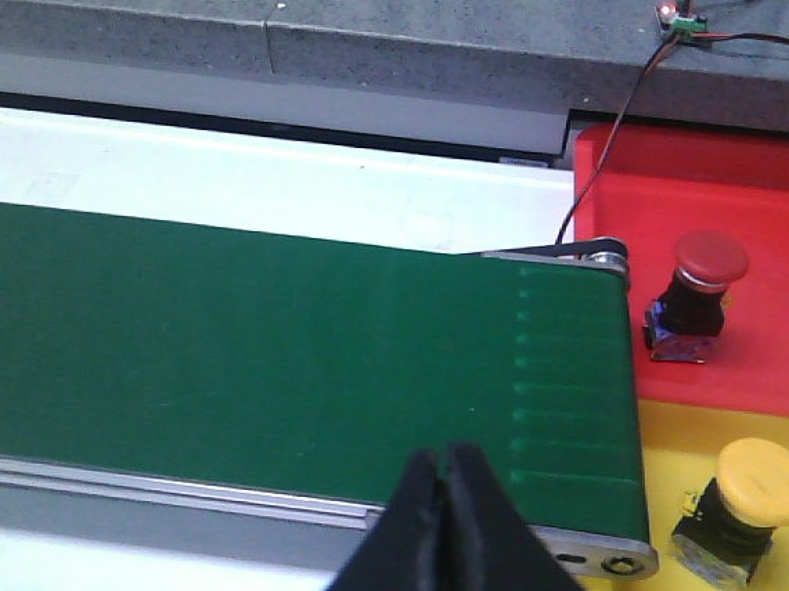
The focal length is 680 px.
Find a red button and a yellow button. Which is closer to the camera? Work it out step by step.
Red button: pixel (712, 258), depth ≈ 35.8 cm
Yellow button: pixel (764, 483), depth ≈ 27.1 cm
Depths: 27.1 < 35.8
Answer: yellow button
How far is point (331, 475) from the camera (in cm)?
27.5
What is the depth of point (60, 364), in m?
0.306
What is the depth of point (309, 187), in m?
0.509
